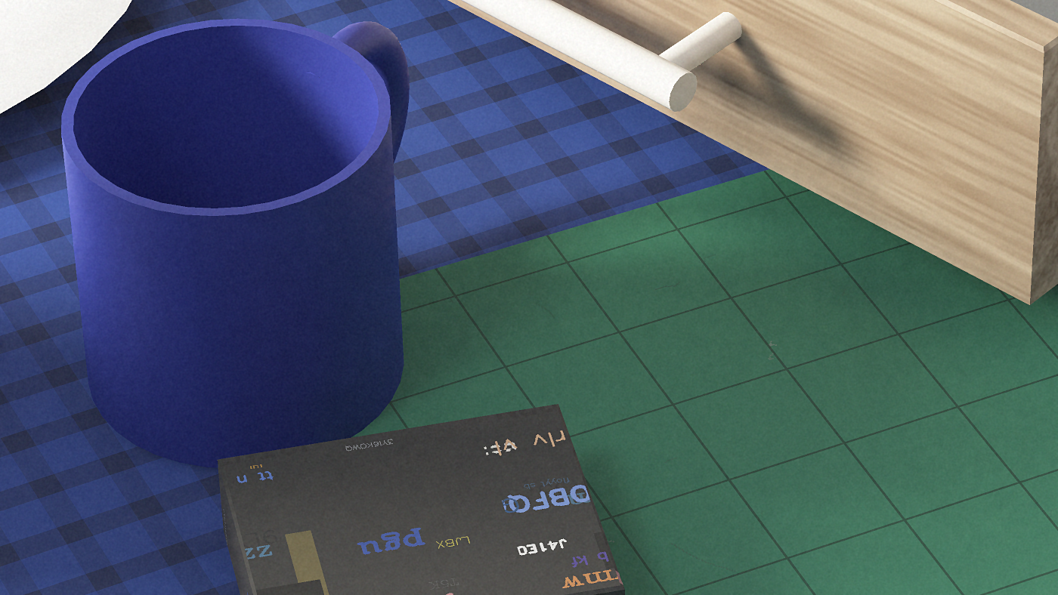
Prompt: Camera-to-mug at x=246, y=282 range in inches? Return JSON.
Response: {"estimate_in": 44.8}

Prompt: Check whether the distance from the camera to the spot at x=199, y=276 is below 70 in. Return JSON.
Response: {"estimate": true}

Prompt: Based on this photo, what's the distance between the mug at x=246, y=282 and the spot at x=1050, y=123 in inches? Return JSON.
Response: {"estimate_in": 8.0}

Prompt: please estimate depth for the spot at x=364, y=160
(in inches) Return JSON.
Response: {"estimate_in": 44.9}

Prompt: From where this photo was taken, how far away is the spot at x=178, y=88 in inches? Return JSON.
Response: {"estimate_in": 47.0}

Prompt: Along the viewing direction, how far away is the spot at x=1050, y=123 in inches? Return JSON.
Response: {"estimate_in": 45.5}

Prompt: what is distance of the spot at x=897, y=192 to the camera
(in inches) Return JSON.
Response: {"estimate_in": 47.3}

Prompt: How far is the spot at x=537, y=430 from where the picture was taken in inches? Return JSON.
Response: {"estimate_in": 45.1}

